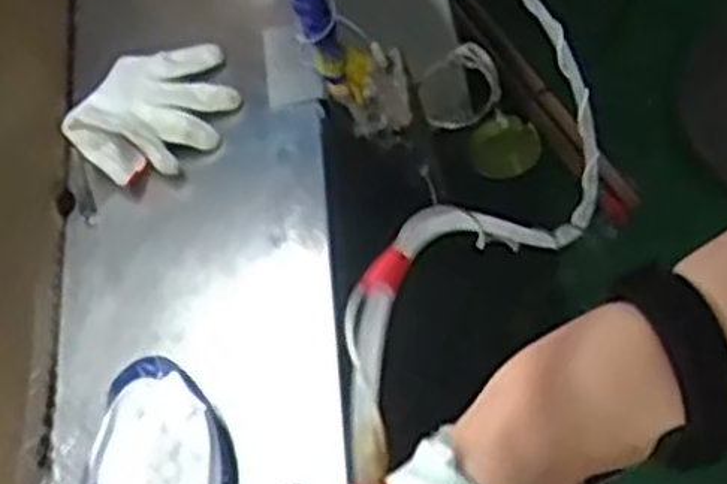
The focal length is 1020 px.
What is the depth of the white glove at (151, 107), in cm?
85.2
